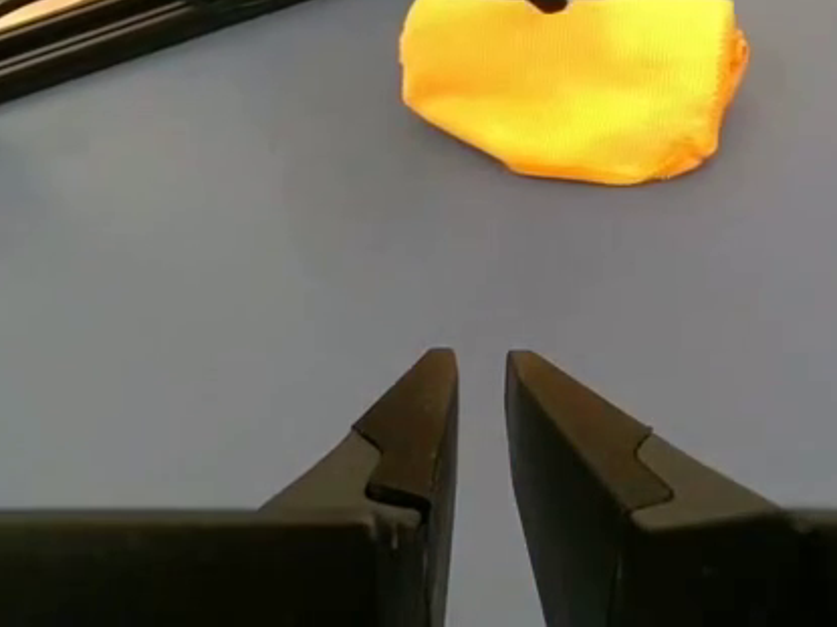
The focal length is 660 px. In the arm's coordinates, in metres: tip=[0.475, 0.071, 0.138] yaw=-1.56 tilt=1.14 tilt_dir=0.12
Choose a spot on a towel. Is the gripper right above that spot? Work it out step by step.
Towel: at (577, 83)
Going straight down, the gripper lands at: (548, 617)
Error right in the picture ~ 0.048 m
Error up in the picture ~ 0.220 m
Picture right, in the arm's axes = (cos(yaw), sin(yaw)) = (cos(-1.56), sin(-1.56)) = (0.011, -1.000)
Picture up, in the arm's axes = (-sin(yaw), cos(yaw)) = (1.000, 0.011)
Move = error right * picture right + error up * picture up = 0.048 * (0.011, -1.000) + 0.220 * (1.000, 0.011) = (0.221, -0.046) m
Goal = tip + move = (0.475, 0.071) + (0.221, -0.046) = (0.696, 0.025) m
Distance to move = sqrt(0.221**2 + (-0.046)**2) = 0.226 m
Lined up (within 0.02 m)? 0.226 >= 0.02, so no
